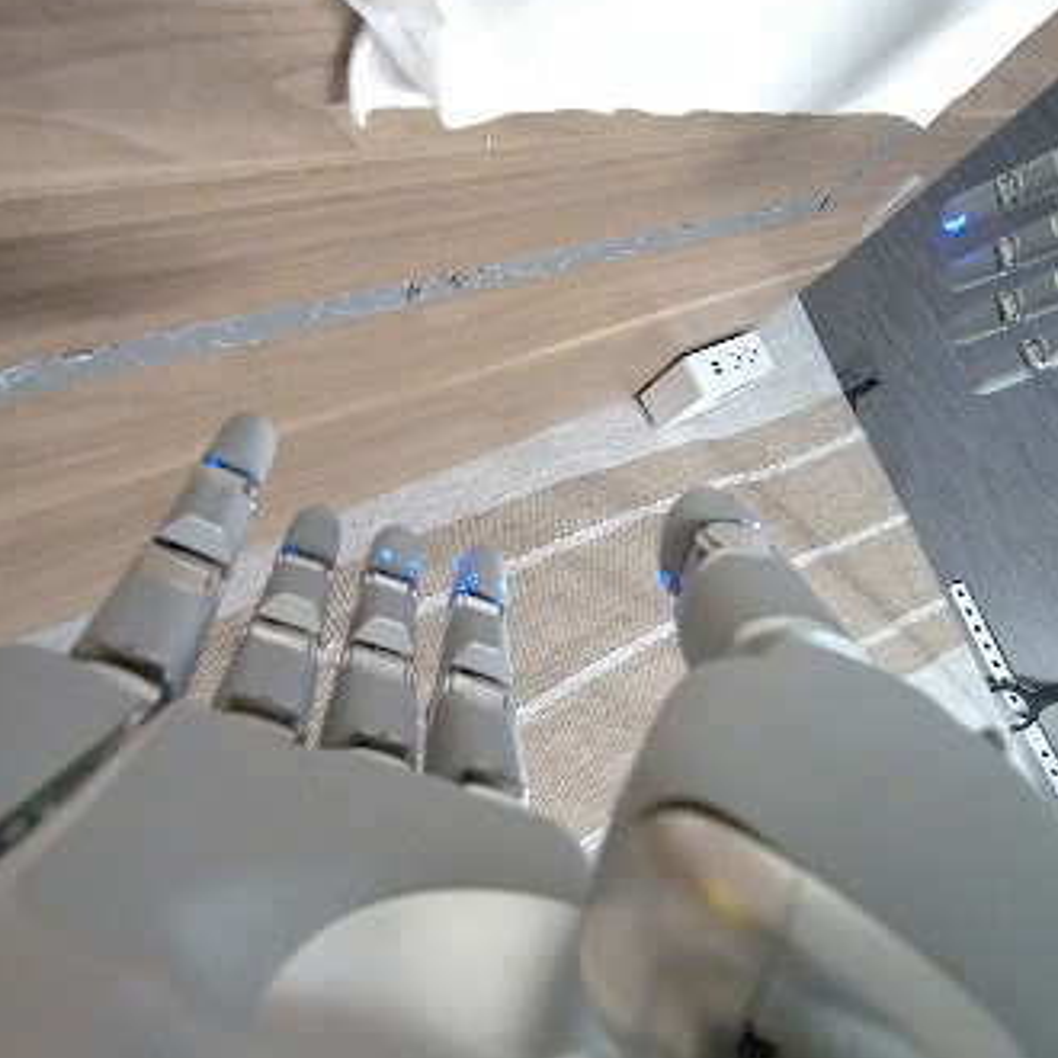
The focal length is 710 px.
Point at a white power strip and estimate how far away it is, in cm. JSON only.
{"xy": [697, 383], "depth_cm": 74.9}
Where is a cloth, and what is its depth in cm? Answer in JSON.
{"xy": [492, 49], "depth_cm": 18.2}
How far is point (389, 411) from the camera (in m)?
0.444
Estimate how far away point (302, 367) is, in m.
0.336
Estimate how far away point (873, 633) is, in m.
0.851
